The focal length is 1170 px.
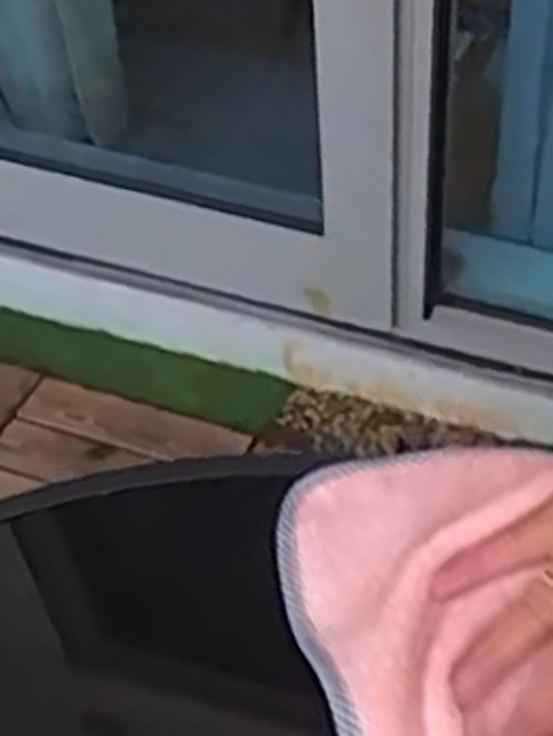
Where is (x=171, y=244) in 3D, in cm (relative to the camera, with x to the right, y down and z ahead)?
(-12.3, -14.8, 141.4)

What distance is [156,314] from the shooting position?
4.900 ft

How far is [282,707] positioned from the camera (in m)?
1.867

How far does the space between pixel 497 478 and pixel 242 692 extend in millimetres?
1426

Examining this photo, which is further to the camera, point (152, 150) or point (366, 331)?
point (152, 150)

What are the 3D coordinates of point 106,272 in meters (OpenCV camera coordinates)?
(-0.208, -0.120, 1.479)

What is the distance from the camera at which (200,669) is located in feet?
6.008

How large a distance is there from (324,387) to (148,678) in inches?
24.20

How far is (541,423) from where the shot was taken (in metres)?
1.365

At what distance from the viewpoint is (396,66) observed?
1.149 m

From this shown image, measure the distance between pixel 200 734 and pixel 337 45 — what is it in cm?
112.3

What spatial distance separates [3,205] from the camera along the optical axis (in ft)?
4.959

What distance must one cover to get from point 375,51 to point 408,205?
0.200 m

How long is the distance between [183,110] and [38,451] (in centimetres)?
64.4

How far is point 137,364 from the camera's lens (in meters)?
1.526

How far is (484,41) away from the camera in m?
1.872

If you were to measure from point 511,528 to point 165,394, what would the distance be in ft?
3.380

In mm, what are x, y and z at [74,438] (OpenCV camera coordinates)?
(-232, 80, 1417)

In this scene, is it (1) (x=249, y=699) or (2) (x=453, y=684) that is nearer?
(2) (x=453, y=684)

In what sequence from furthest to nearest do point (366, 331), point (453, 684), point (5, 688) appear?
point (5, 688), point (366, 331), point (453, 684)

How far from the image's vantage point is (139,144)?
5.834ft

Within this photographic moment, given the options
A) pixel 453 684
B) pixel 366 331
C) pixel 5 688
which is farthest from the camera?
pixel 5 688
